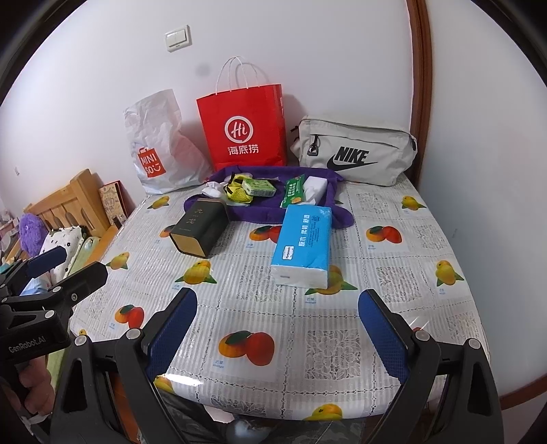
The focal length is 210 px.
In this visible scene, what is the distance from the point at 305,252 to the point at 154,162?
51.8cm

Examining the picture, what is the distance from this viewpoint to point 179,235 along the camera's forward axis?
38.5cm

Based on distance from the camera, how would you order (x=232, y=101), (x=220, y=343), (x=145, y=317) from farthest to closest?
(x=232, y=101), (x=145, y=317), (x=220, y=343)

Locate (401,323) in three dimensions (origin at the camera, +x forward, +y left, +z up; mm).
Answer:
(76, -55, -41)

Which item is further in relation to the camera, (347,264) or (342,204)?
(342,204)

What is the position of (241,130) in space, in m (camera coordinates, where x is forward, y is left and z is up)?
(0.548, 0.104, 0.293)

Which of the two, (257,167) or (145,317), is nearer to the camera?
(145,317)

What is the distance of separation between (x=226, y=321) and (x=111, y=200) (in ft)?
3.07

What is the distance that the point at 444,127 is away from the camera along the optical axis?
1.482 feet

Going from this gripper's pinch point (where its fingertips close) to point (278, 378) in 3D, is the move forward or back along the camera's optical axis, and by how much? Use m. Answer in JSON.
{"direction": "forward", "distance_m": 0.107}

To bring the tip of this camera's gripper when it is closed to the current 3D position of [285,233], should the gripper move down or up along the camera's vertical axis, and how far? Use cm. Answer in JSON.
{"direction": "up", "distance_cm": 3.5}

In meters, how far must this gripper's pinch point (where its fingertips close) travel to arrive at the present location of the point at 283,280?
0.22

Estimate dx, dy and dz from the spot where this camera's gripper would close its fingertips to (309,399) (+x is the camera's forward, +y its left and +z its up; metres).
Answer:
(0.080, -0.040, -0.183)

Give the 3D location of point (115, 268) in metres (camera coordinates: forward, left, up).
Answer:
(0.403, 0.406, -0.091)

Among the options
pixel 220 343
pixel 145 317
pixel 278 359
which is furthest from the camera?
pixel 145 317

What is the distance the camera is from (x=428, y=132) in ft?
1.81

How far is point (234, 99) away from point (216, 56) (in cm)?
22.1

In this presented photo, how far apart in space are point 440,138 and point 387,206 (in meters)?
0.36

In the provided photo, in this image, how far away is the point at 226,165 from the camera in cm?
64.1

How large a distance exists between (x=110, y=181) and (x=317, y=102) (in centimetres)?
100.4

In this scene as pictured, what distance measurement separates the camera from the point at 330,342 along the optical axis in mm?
269

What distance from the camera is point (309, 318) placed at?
302 mm

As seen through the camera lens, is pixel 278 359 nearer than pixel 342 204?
Yes

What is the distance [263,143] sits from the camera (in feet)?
1.87

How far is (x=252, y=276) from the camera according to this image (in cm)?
37.3

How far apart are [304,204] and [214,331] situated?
12.43 inches

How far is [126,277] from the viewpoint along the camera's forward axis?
1.266 feet
